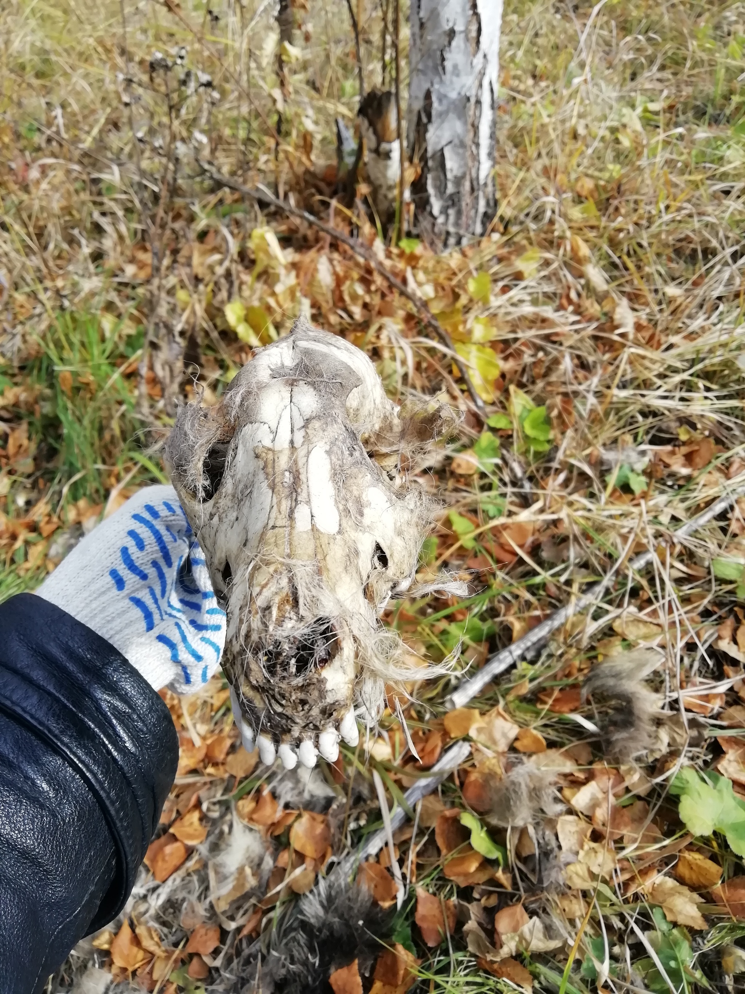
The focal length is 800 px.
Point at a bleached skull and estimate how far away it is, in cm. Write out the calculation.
Position in the image: (304, 535)
Edge pixels: (301, 320), (310, 764)
Size in pixels = √((310 − 301)² + (764 − 320)²) = 444 px
Real size ≈ 18.3 cm
Distance from the camera = focal length × real size ÷ size in pixels = 800 × 18.3 ÷ 444 = 33.0 cm
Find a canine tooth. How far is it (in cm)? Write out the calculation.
Position in the image: (241, 723)
Edge pixels: (230, 687), (251, 752)
Size in pixels = √((251 − 230)² + (752 − 687)²) = 68 px
Real size ≈ 2.7 cm
Distance from the camera = focal length × real size ÷ size in pixels = 800 × 2.7 ÷ 68 = 31.8 cm
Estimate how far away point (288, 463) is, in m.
0.328
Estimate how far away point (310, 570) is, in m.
0.305
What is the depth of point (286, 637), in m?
0.297
